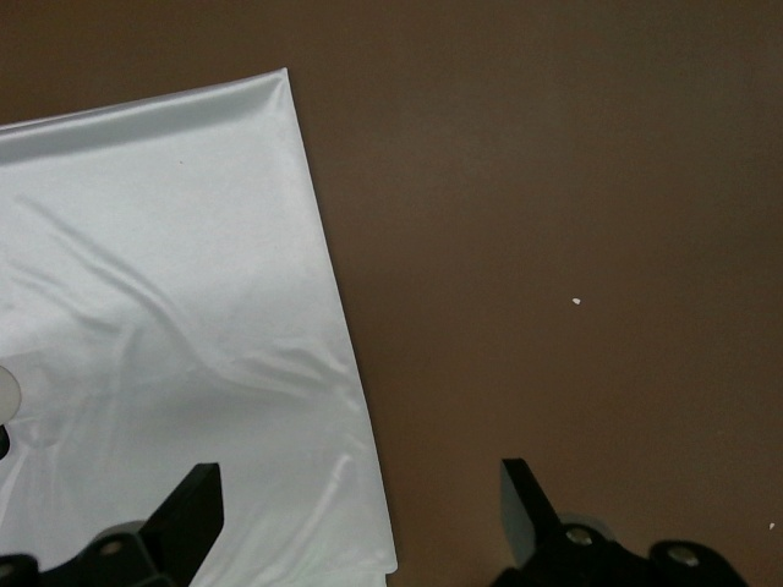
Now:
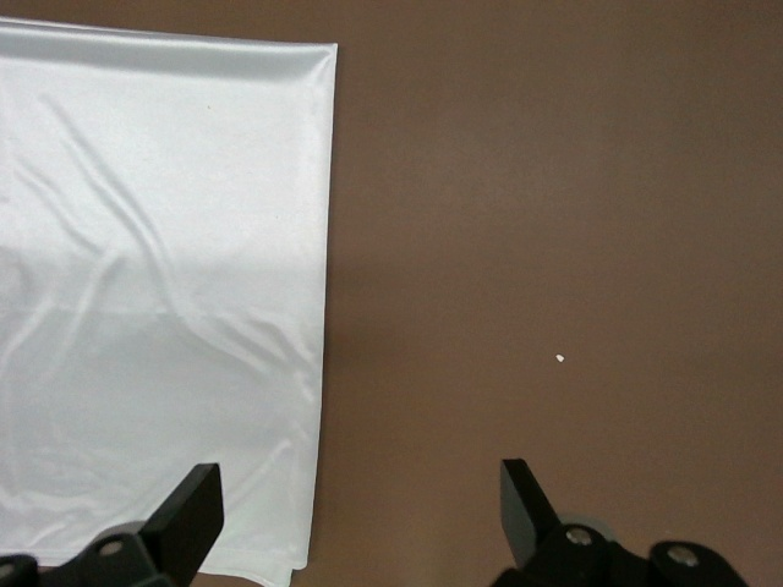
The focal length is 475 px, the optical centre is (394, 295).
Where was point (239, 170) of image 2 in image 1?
[227, 213]
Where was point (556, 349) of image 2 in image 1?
[570, 293]
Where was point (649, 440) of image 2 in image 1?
[679, 353]
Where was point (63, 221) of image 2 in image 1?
[72, 311]
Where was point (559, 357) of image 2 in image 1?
[576, 300]
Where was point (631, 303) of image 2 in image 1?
[627, 231]
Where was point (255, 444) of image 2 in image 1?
[316, 467]
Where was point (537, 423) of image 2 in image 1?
[573, 368]
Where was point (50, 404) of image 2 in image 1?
[110, 489]
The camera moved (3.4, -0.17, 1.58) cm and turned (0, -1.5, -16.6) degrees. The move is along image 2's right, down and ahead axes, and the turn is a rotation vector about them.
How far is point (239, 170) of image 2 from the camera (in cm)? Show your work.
In image 1: (227, 213)
Lens distortion: small
Without the rotation = (227, 213) rotated by (0, 1.5, 16.6) degrees = (271, 172)
Parallax in x = 271 - 239 = 32 px
Pixels from centre = 271 - 394 = -123 px
Depth = (focal length * move right - pixels from centre * move ahead) / parallax = (475 * 3.4 - (-123) * 1.58) / 32 = (1615 - (-194.34)) / 32 = 1809.34 / 32 = 56.5 cm
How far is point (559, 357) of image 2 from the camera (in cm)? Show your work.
In image 1: (576, 300)
Lens distortion: small
Without the rotation = (576, 300) rotated by (0, 1.5, 16.6) degrees = (581, 354)
Parallax in x = 581 - 559 = 22 px
Pixels from centre = 581 - 394 = 187 px
Depth = (focal length * move right - pixels from centre * move ahead) / parallax = (475 * 3.4 - 187 * 1.58) / 22 = (1615 - 295.46) / 22 = 1319.54 / 22 = 60.0 cm
